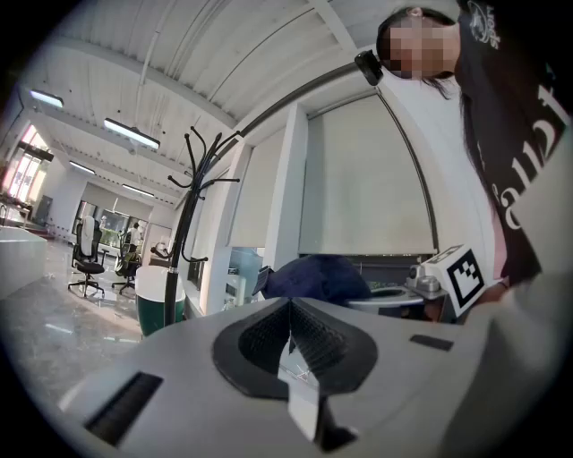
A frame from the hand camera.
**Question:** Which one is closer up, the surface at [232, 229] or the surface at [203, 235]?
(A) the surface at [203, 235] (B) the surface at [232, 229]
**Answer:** B

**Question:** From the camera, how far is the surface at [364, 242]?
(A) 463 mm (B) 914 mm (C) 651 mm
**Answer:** C

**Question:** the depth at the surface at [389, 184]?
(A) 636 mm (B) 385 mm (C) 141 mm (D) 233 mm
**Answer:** A

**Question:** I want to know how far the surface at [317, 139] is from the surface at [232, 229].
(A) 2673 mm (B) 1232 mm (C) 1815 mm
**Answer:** B

